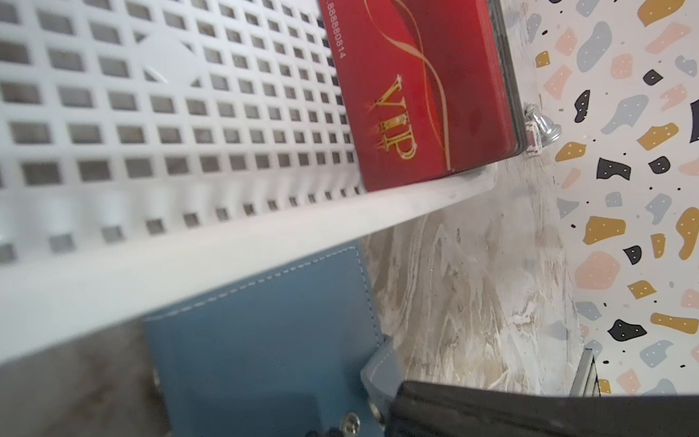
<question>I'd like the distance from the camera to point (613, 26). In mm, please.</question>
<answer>About 568 mm.</answer>
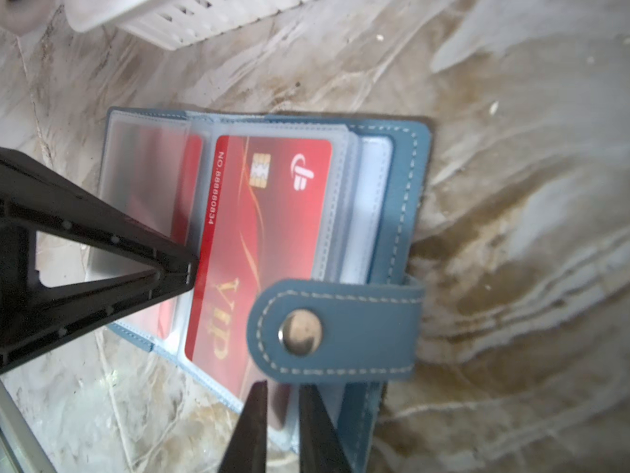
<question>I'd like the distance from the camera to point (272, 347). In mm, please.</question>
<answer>About 69 mm.</answer>
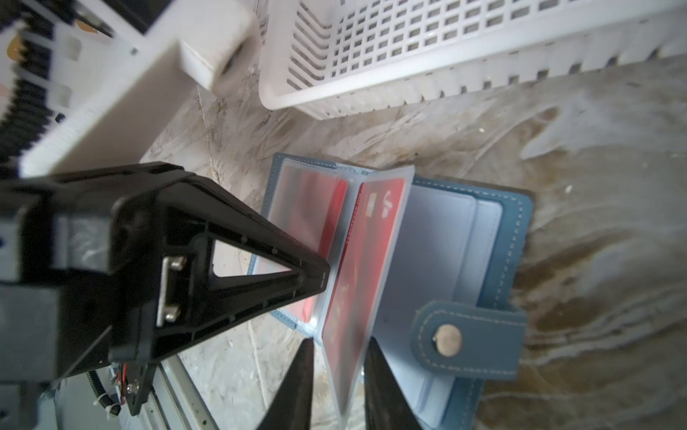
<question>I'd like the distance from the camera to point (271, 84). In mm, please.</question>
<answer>About 149 mm.</answer>
